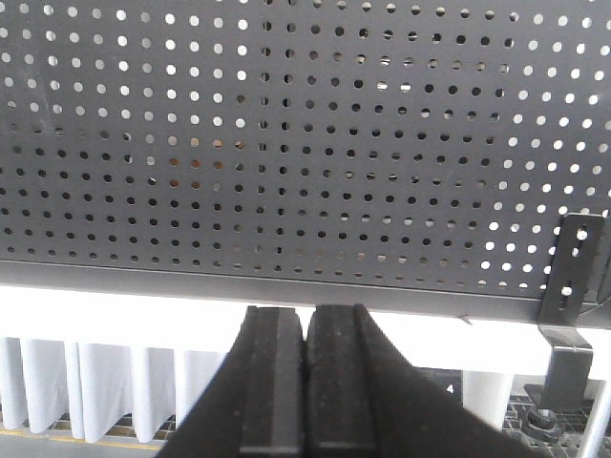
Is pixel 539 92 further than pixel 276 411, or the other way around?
pixel 539 92

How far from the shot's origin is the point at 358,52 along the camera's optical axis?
0.314 metres

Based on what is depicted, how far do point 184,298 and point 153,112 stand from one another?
147mm

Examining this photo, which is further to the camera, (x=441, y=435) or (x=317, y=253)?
(x=317, y=253)

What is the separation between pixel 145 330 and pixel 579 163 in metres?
0.336

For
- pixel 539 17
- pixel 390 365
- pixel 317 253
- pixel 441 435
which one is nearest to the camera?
pixel 441 435

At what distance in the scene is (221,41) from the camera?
313 millimetres

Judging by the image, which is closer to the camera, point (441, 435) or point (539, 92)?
point (441, 435)

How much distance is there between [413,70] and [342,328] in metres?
0.255

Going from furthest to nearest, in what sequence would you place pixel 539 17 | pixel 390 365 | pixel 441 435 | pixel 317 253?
pixel 317 253
pixel 539 17
pixel 390 365
pixel 441 435

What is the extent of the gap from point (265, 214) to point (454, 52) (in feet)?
0.558

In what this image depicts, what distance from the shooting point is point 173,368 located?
4.166 feet

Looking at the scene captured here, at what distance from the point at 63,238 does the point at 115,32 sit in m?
0.158

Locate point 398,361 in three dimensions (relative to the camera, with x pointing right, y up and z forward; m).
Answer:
(0.017, -0.027, 0.088)

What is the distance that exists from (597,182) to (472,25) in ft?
0.473

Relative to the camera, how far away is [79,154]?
34.0 centimetres

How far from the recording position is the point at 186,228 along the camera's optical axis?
35.7 cm

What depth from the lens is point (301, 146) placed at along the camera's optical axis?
13.14 inches

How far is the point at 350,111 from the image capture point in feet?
1.068

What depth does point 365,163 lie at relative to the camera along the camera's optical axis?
13.27 inches

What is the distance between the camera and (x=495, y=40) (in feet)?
1.014

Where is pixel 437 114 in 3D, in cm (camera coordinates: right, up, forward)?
(9.1, 6.8, 32.5)

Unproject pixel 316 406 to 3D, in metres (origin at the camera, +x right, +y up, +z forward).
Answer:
(0.002, -0.031, 0.076)
